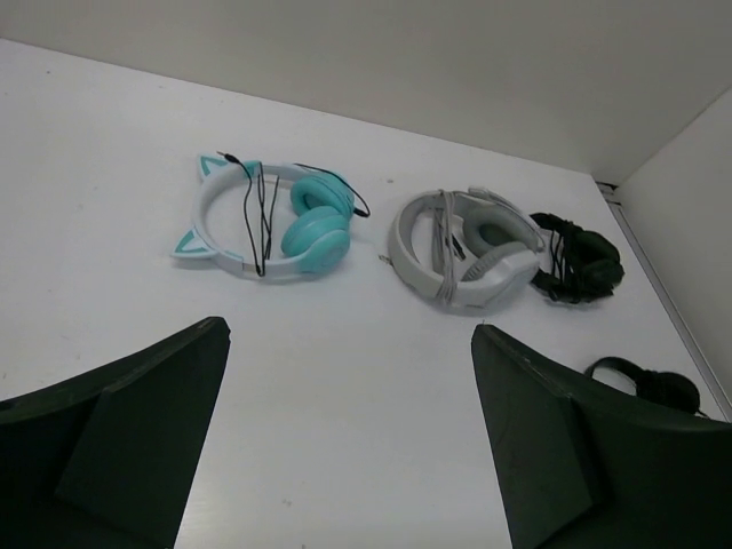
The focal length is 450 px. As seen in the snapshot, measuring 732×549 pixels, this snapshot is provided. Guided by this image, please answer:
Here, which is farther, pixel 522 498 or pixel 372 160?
pixel 372 160

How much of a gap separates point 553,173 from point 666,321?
363mm

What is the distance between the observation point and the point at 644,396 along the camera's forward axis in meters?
0.646

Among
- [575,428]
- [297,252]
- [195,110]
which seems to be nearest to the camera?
[575,428]

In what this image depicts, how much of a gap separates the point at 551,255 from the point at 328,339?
0.442 metres

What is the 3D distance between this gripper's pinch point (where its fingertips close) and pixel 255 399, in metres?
0.351

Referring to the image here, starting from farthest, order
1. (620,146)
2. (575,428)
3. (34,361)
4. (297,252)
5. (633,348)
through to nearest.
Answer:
(620,146) > (633,348) > (297,252) > (34,361) > (575,428)

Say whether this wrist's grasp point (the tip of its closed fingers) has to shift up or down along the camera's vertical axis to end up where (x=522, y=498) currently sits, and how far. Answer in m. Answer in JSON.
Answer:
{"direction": "down", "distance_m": 0.033}

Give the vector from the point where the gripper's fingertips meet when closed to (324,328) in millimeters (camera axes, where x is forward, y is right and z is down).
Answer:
(392, -44, 44)

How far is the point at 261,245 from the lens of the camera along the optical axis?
0.575 m

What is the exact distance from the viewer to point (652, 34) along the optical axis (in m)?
0.720

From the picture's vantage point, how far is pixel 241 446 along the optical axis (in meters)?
0.435

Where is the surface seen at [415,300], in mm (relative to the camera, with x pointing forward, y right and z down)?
(616, 68, 29)

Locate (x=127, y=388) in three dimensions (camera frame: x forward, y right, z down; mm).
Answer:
(89, -47, 22)

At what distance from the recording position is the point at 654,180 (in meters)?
0.967

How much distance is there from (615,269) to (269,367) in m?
0.561

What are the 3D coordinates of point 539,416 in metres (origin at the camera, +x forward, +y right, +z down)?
(0.092, 0.036, 0.028)

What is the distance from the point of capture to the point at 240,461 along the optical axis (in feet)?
1.402

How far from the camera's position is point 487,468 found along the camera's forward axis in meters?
0.516

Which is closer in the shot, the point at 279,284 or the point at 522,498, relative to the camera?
the point at 522,498

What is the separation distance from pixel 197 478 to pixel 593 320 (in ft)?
2.042

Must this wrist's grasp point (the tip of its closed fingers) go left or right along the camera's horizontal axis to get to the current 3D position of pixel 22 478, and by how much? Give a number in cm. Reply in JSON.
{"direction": "left", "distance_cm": 4.2}

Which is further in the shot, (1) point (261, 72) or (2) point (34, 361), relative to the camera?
(1) point (261, 72)

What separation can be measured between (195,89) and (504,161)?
0.584m

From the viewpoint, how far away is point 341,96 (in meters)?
0.755

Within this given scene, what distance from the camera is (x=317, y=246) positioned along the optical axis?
0.528 meters
